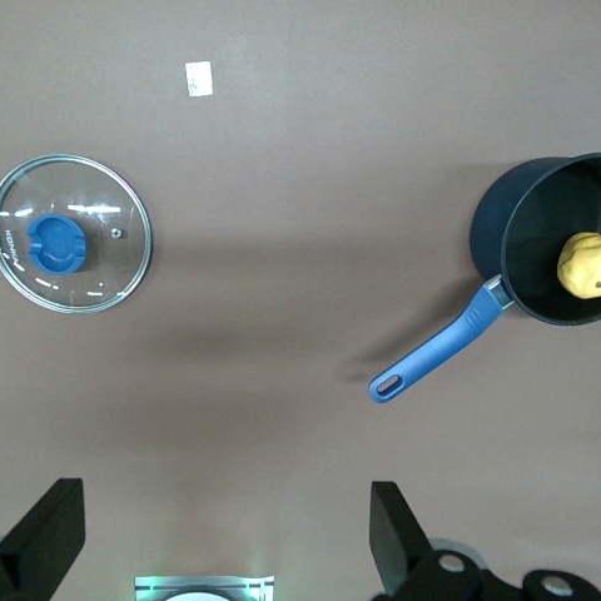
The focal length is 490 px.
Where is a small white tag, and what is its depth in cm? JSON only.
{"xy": [199, 71], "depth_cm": 47.8}
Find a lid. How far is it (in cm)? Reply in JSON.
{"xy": [69, 224], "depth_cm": 46.8}
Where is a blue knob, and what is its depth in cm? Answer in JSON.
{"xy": [58, 251], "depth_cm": 47.7}
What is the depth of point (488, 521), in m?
0.668
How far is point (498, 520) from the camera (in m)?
0.668
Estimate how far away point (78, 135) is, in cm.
49.1
